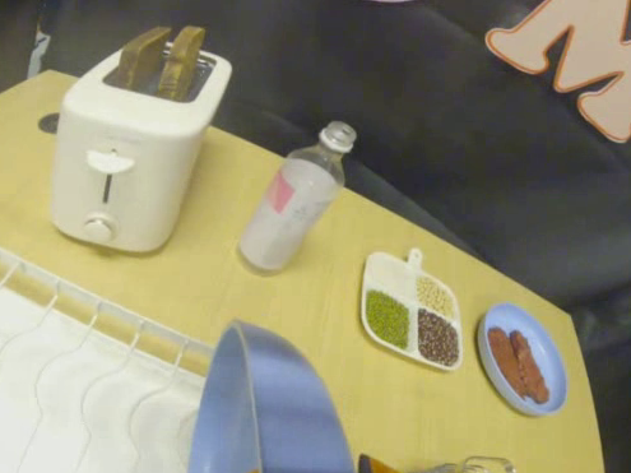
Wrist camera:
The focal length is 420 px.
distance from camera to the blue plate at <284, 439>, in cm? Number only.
9.1
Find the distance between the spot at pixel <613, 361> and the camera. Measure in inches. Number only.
35.0
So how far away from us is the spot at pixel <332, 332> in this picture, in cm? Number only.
42.7
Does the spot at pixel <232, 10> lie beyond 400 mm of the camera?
Yes
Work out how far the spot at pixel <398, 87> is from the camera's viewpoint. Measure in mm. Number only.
677
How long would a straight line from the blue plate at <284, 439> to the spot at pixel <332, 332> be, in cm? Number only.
34.2
